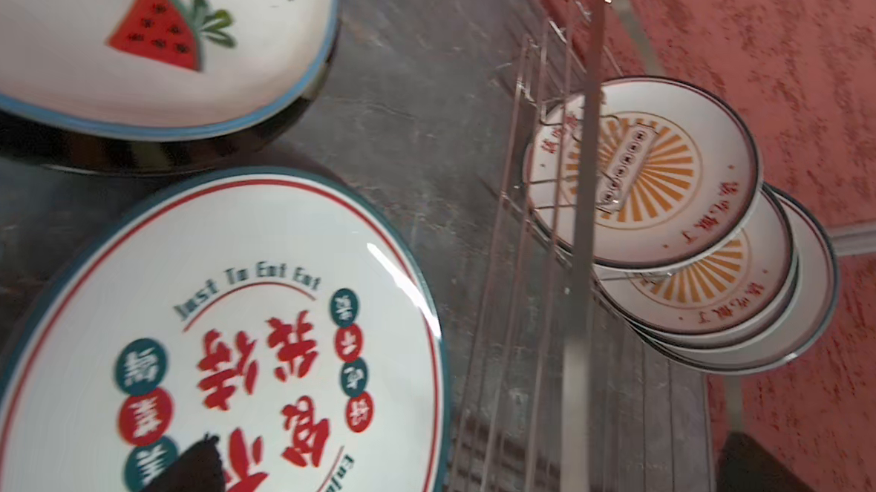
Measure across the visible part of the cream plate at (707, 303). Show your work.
Actual size ≈ 14.9 cm
Edge pixels: (634, 322), (791, 243)
Size in the image = √((791 − 634)² + (322 − 243)²) = 176 px
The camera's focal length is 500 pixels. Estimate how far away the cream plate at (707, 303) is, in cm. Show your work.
Distance from the camera = focal length × actual size ÷ size in the image = 500 × 14.9 ÷ 176 = 42.3 cm
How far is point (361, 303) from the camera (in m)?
0.260
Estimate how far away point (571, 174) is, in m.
0.424
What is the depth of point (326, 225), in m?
0.244
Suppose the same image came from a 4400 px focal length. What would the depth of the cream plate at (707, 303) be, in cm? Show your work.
Distance from the camera = focal length × actual size ÷ size in the image = 4400 × 14.9 ÷ 176 = 372.5 cm
